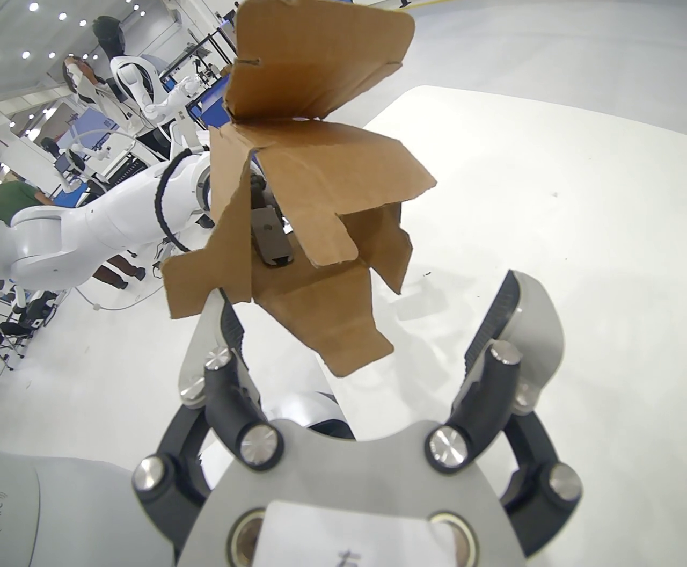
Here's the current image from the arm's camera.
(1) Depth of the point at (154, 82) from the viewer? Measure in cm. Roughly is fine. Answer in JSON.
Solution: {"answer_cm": 175}
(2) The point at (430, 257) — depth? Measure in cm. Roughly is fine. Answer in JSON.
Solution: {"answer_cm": 39}
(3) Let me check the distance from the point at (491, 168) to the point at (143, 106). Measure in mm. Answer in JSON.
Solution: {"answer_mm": 2346}
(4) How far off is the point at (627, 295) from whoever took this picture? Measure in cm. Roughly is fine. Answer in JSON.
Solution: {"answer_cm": 26}
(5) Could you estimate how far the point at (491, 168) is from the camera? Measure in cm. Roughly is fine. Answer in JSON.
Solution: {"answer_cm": 43}
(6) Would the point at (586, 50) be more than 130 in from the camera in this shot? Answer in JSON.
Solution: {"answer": false}
